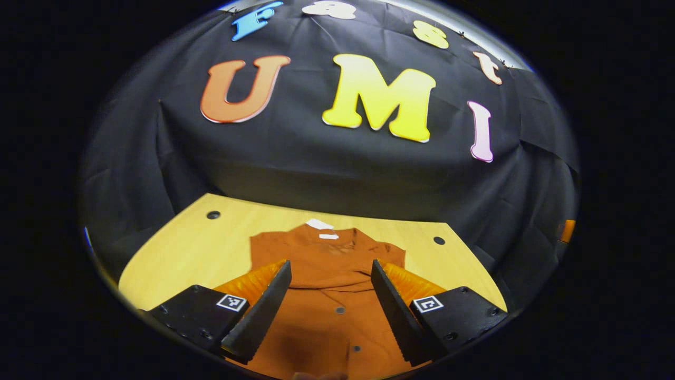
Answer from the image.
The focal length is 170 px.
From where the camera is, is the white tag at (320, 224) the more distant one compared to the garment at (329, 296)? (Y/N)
Y
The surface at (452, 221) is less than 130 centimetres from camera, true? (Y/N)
Y
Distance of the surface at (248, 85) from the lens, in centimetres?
37.4 centimetres
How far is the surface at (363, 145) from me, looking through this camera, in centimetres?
49.2 centimetres
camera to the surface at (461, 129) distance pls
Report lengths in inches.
18.3 inches
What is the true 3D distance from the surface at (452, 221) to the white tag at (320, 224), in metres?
0.625 metres
